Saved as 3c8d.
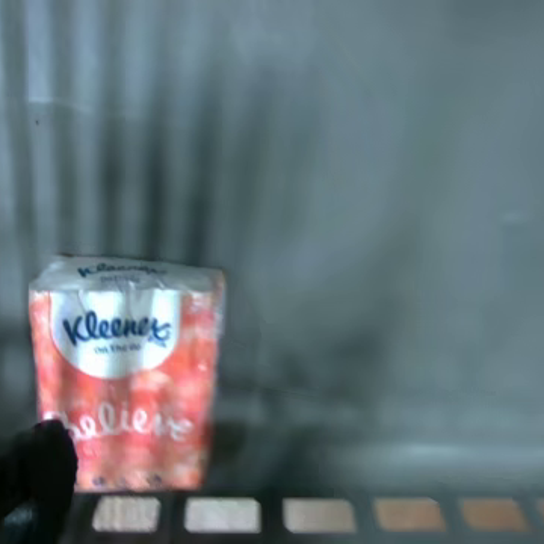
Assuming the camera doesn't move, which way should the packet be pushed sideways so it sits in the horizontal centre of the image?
right
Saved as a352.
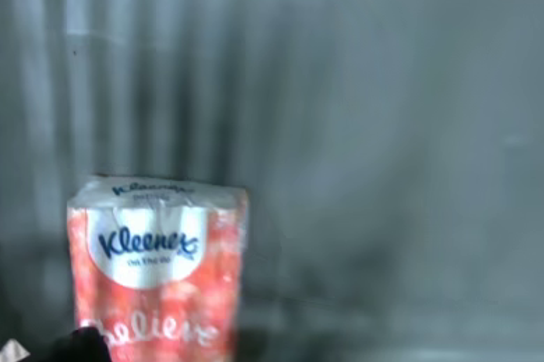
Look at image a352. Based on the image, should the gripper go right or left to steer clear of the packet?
right
